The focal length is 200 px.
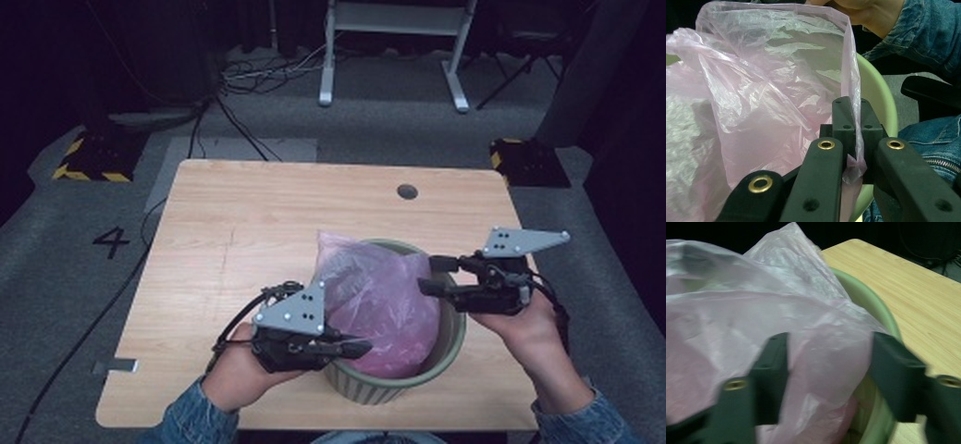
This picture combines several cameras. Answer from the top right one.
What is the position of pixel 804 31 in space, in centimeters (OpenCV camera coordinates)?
(-0.7, -6.9, 17.7)

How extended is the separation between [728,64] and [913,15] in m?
0.23

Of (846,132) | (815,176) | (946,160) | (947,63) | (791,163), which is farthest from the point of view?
(947,63)

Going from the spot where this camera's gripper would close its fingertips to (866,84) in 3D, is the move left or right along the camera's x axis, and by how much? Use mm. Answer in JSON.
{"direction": "right", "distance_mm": 27}

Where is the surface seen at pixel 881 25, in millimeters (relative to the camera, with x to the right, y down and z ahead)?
(90, -113, 256)

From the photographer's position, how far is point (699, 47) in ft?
0.58

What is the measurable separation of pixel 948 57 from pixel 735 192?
1.185 ft

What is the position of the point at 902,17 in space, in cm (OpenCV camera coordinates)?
(11.5, -12.1, 24.7)

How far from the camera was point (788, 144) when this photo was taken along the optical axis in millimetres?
168

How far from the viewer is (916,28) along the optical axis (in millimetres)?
256

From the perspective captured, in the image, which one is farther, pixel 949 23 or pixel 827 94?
pixel 949 23

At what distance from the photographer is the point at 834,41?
173 millimetres

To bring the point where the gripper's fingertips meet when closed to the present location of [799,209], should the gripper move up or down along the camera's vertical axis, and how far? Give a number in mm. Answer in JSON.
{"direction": "down", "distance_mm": 23}

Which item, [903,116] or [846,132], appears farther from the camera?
[903,116]

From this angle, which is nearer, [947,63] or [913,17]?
[913,17]

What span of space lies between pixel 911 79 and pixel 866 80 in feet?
1.26

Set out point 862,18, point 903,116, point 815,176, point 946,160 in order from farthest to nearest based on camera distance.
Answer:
point 903,116, point 862,18, point 946,160, point 815,176

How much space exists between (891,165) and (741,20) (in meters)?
0.17

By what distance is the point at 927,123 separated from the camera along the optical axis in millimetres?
337

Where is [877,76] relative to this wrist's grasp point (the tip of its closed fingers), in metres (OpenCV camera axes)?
(0.034, -0.032, 0.056)

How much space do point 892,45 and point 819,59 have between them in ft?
0.48

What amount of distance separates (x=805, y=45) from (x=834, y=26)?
3.0cm

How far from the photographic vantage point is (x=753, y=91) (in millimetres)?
172

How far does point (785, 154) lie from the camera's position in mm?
167

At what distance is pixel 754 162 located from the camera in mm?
163

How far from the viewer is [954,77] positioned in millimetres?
346

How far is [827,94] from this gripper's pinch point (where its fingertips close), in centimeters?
7.4
